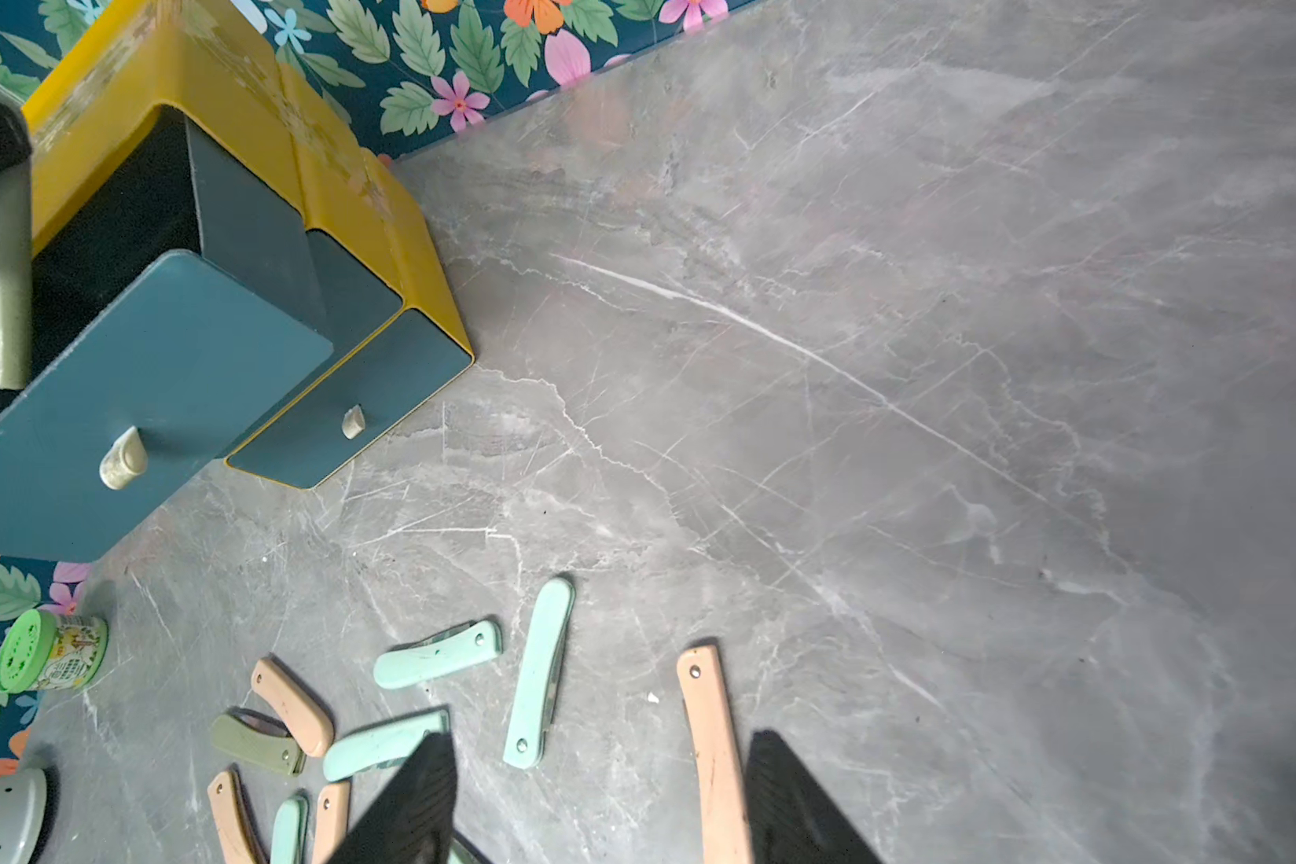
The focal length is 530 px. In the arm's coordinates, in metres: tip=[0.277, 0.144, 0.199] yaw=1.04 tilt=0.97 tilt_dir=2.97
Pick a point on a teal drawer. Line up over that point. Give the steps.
Teal drawer: pixel (411, 358)
Where the gripper would land: (769, 734)
Error right in the picture ≈ -0.211 m
Error up in the picture ≈ 0.224 m
Picture right, in the arm's axes = (cos(yaw), sin(yaw)) = (cos(1.04), sin(1.04)) = (0.506, 0.862)
Picture up, in the arm's axes = (-sin(yaw), cos(yaw)) = (-0.862, 0.506)
Move = error right × picture right + error up × picture up = -0.211 × (0.506, 0.862) + 0.224 × (-0.862, 0.506) = (-0.300, -0.069) m
Target = tip + move = (0.277, 0.144) + (-0.300, -0.069) = (-0.023, 0.075) m
Distance to move = √((-0.300)² + (-0.069)²) = 0.308 m
Lined up before the move (within 0.02 m)? 0.308 ≥ 0.02, so no
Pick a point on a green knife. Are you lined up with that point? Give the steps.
Green knife: pixel (453, 650)
Where the gripper would land: (769, 734)
Error right in the picture ≈ -0.185 m
Error up in the picture ≈ 0.040 m
Picture right, in the arm's axes = (cos(yaw), sin(yaw)) = (cos(1.04), sin(1.04)) = (0.506, 0.862)
Picture up, in the arm's axes = (-sin(yaw), cos(yaw)) = (-0.862, 0.506)
Move = error right × picture right + error up × picture up = -0.185 × (0.506, 0.862) + 0.040 × (-0.862, 0.506) = (-0.128, -0.139) m
Target = tip + move = (0.277, 0.144) + (-0.128, -0.139) = (0.149, 0.005) m
Distance to move = √((-0.128)² + (-0.139)²) = 0.189 m
Lined up (within 0.02 m)? 0.189 ≥ 0.02, so no
